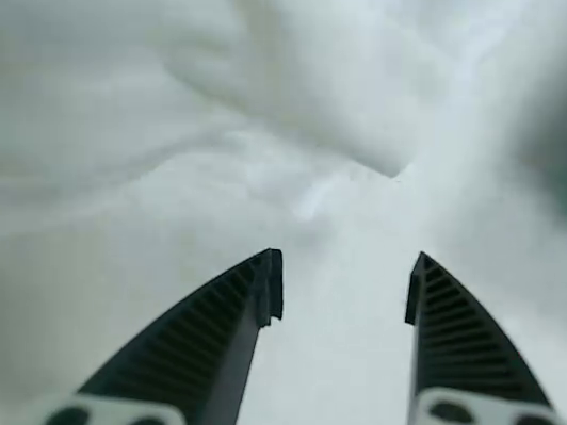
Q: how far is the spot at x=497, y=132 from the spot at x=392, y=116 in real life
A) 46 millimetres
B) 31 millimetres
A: B
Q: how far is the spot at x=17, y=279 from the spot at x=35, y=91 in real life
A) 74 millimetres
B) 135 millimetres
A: A
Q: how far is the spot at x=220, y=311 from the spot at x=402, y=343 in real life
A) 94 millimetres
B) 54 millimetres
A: A
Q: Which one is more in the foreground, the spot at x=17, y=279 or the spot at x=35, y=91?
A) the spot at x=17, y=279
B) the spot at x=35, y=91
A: B
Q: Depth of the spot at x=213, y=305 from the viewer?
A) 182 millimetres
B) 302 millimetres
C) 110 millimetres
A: C
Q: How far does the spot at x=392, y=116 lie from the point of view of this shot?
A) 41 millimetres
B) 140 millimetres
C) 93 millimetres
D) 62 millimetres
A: B
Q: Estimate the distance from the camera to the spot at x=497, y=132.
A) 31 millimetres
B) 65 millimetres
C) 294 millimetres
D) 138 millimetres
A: D
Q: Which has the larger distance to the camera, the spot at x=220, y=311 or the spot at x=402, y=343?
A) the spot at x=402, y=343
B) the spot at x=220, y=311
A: A
